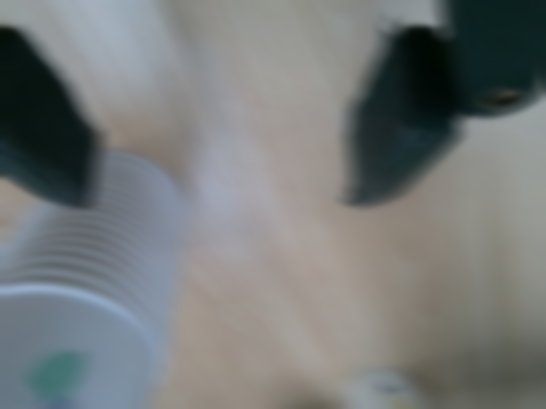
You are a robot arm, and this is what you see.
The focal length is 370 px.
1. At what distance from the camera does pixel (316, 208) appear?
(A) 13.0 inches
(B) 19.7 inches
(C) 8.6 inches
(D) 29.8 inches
C
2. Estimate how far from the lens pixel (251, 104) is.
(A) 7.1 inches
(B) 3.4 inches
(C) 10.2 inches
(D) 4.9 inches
A
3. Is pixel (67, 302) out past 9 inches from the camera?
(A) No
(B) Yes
A
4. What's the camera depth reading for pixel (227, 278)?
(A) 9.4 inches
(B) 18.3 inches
A
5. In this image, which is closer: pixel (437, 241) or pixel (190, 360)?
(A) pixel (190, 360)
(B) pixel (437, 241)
B
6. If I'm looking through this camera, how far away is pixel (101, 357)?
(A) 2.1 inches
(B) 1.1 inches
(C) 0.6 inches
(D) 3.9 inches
D
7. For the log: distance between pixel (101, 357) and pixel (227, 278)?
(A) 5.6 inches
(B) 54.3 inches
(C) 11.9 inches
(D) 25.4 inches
A
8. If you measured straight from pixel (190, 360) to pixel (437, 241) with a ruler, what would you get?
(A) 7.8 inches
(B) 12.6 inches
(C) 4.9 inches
A
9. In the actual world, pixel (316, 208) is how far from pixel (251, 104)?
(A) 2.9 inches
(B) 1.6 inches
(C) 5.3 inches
A
